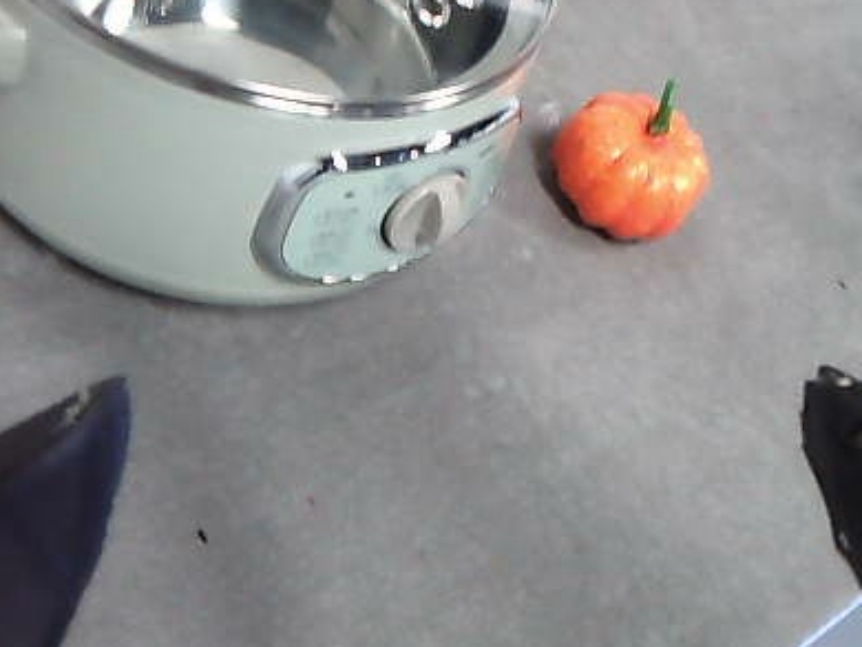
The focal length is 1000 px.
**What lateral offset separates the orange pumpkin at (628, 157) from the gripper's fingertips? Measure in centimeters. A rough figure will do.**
8 cm right, more or less.

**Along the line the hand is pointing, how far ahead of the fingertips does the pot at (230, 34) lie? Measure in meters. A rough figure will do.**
Approximately 0.41 m.

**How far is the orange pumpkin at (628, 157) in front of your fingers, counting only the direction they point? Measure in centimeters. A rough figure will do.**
Approximately 38 cm.

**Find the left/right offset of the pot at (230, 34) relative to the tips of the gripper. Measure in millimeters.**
127 mm left, roughly.

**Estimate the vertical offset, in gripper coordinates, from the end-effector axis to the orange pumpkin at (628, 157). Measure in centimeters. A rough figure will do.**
You'd move 9 cm down.

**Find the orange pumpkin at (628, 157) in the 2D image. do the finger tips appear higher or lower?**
The finger tips are lower in the 2D image.

